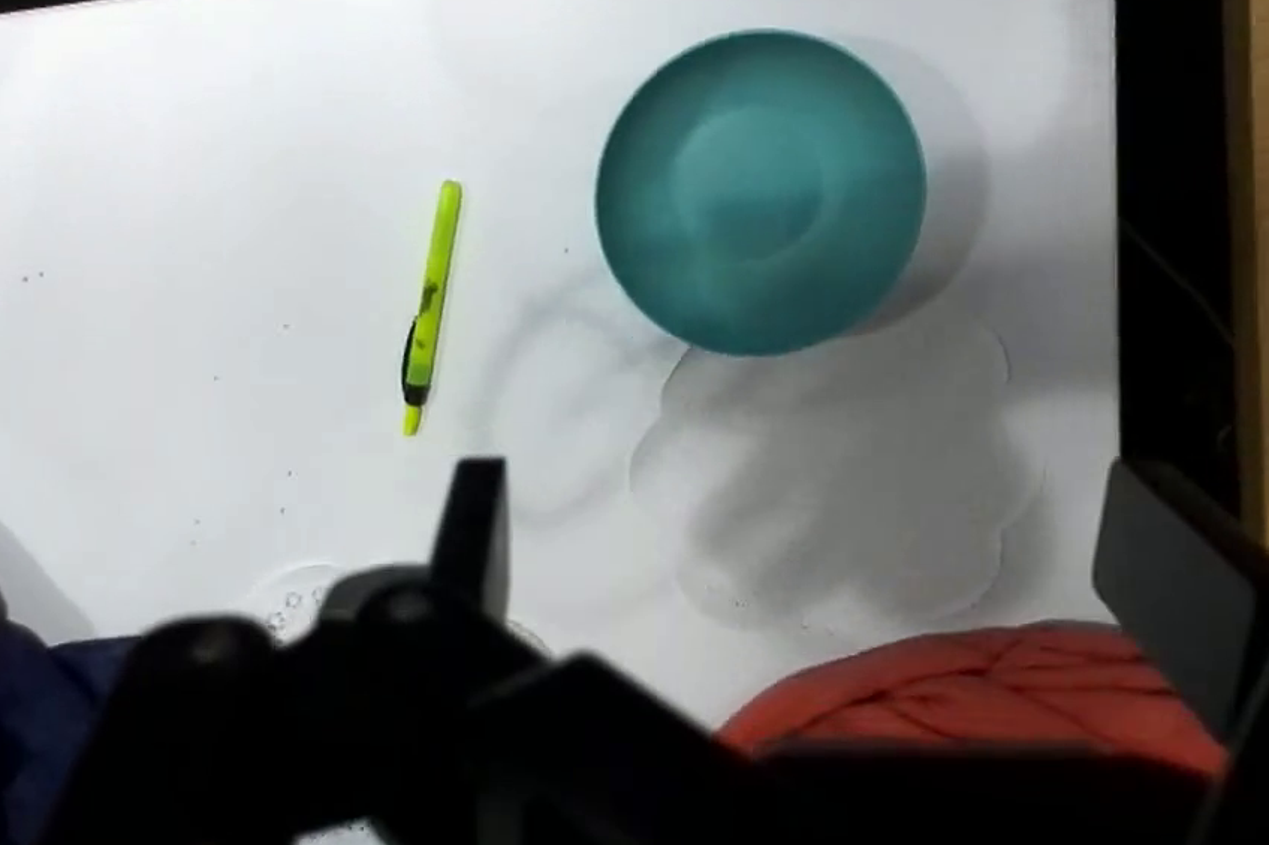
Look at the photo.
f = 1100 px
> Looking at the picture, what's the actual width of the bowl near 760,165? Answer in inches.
7 inches.
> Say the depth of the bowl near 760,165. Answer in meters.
0.64 meters.
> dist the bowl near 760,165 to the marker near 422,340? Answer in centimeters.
23 centimeters.
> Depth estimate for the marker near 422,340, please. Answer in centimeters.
66 centimeters.
